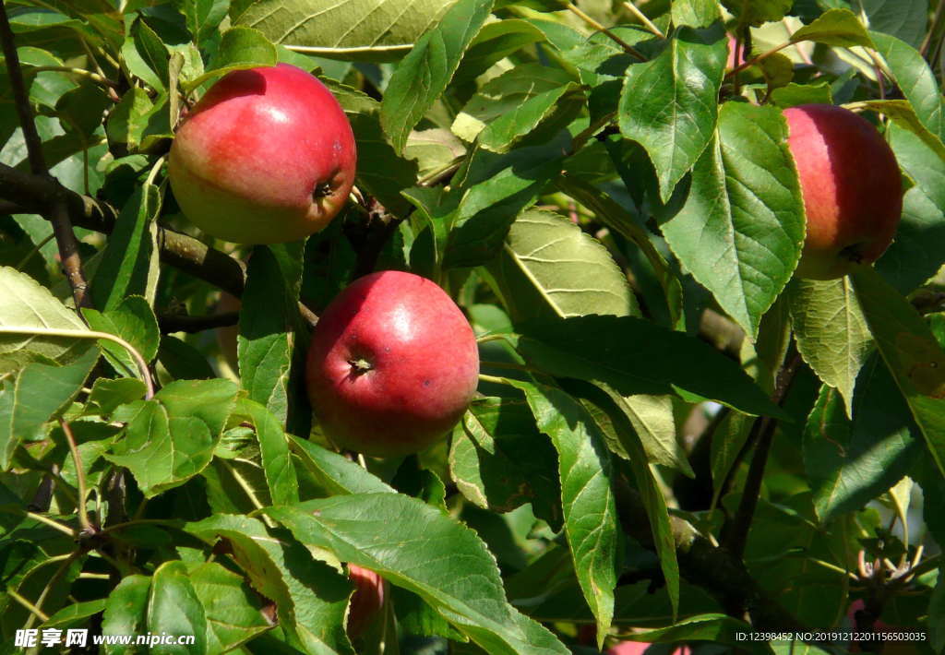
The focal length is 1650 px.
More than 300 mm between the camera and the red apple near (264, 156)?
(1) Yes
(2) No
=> (1)
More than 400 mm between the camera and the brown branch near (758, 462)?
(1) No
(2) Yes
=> (2)
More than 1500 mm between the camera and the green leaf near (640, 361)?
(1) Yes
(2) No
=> (2)
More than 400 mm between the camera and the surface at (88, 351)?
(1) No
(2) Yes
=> (2)
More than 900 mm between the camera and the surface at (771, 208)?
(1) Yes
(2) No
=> (2)
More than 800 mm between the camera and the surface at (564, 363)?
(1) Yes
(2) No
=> (2)
